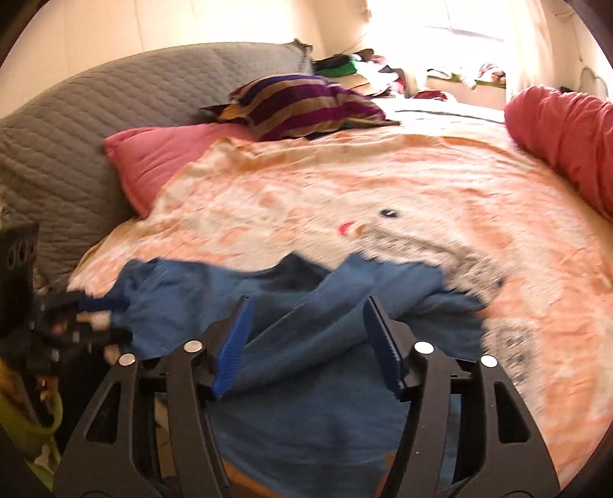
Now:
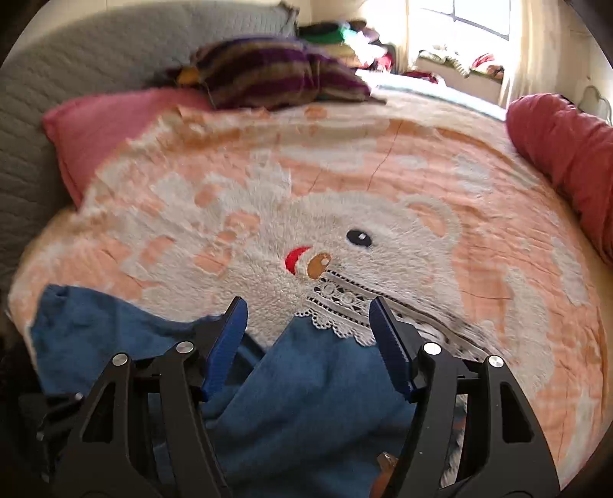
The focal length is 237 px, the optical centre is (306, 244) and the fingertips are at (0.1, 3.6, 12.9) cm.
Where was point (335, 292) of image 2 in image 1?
[375, 241]
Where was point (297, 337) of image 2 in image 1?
[353, 263]
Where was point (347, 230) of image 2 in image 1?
[380, 210]
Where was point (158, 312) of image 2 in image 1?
[243, 269]
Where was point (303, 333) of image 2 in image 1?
[355, 261]
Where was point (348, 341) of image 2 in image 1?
[388, 263]
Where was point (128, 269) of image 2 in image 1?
[208, 250]
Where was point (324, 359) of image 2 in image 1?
[372, 273]
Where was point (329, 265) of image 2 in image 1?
[370, 228]
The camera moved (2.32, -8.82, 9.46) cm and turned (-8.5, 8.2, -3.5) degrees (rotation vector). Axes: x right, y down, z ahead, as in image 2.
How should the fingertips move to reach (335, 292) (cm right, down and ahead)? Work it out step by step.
Match in image 1: (375, 241)
Lens distortion: small
Without the rotation = (375, 241) rotated by (8.5, -8.2, 3.5) degrees = (341, 209)
Disparity in y = 209 - 292 = -83 px
Pixels from centre = 209 - 244 = -35 px
Depth = (focal length * move down - pixels from centre * move ahead) / disparity = (237 * (-8.82) - (-35) * 9.46) / (-83) = (-2090.34 - (-331.1)) / (-83) = -1759.24 / (-83) = 21.2 cm
Right of the camera: about 2.7 cm
Down from the camera: about 4.5 cm
Offset = (right, down, depth) - fingertips = (2.7, 4.5, 21.2) - (0.1, 3.6, 12.9) = (2.6, 0.9, 8.3) cm
Would closing now pinch that exact spot? no
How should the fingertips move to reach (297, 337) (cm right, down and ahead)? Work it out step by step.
Match in image 1: (353, 263)
Lens distortion: small
Without the rotation = (353, 263) rotated by (8.5, -8.2, 3.5) degrees = (318, 229)
Disparity in y = 229 - 337 = -108 px
Pixels from centre = 229 - 244 = -15 px
Depth = (focal length * move down - pixels from centre * move ahead) / disparity = (237 * (-8.82) - (-15) * 9.46) / (-108) = (-2090.34 - (-141.9)) / (-108) = -1948.44 / (-108) = 18.0 cm
Right of the camera: about -0.7 cm
Down from the camera: about 7.6 cm
Offset = (right, down, depth) - fingertips = (-0.7, 7.6, 18.0) - (0.1, 3.6, 12.9) = (-0.8, 4.0, 5.1) cm
Would closing now pinch that exact spot? no
